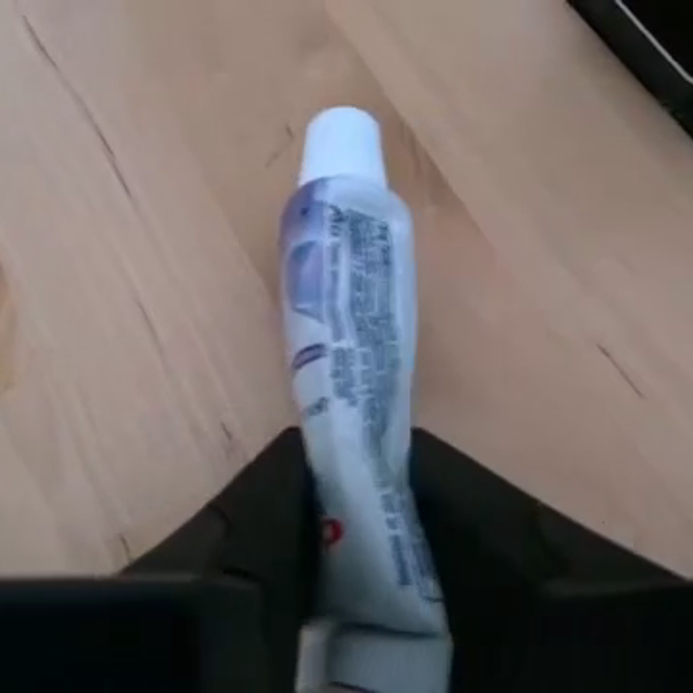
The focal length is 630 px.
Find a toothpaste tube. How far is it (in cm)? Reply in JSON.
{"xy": [347, 241], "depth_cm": 9.7}
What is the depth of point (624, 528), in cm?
11.0
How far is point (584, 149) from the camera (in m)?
0.140
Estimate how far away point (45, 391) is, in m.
0.117
